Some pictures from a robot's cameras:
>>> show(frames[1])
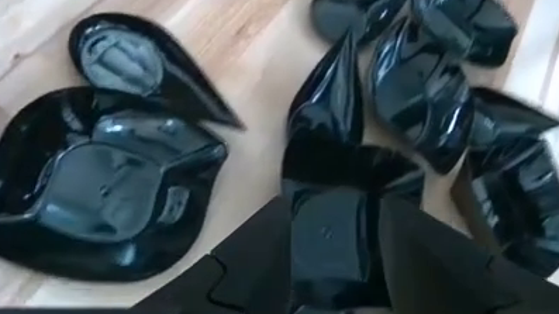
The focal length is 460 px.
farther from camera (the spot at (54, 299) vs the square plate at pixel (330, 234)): the square plate at pixel (330, 234)
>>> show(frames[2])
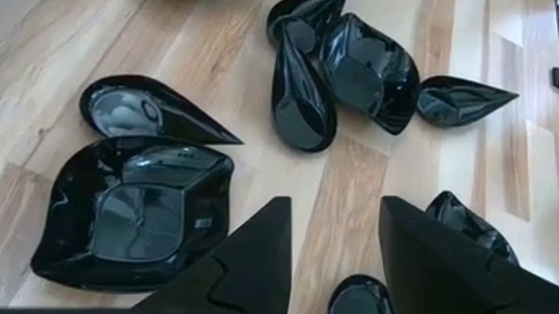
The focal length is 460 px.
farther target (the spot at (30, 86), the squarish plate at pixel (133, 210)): the spot at (30, 86)
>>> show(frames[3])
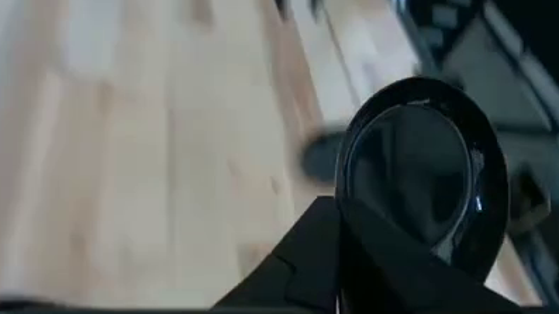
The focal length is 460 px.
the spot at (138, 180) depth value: 31.8 cm
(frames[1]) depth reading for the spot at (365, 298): 24.8 cm
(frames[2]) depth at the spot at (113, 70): 29.6 cm
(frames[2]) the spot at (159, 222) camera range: 23.7 cm
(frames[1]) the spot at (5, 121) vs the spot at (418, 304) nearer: the spot at (418, 304)
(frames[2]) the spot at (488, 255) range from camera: 7.4 cm
